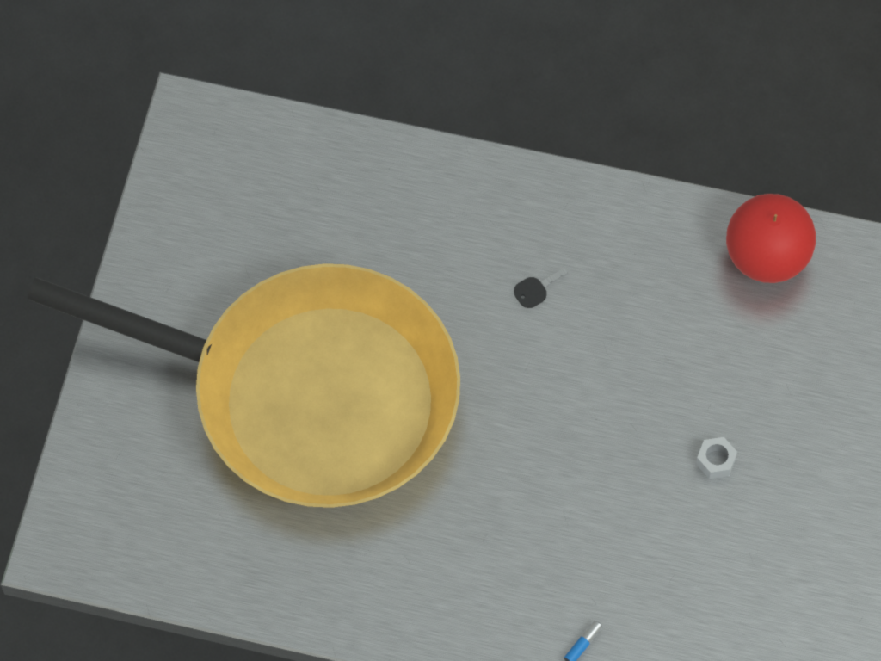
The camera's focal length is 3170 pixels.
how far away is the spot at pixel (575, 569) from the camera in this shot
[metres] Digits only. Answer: 2.85
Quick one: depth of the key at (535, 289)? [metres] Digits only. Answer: 2.96
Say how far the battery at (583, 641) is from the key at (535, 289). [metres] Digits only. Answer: 0.35
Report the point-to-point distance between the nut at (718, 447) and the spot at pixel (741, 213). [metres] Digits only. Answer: 0.22
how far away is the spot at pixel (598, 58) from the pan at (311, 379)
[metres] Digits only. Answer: 0.98
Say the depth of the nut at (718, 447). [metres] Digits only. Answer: 2.88
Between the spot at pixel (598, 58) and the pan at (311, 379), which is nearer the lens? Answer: pan at (311, 379)
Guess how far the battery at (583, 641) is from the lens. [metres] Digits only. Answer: 2.81
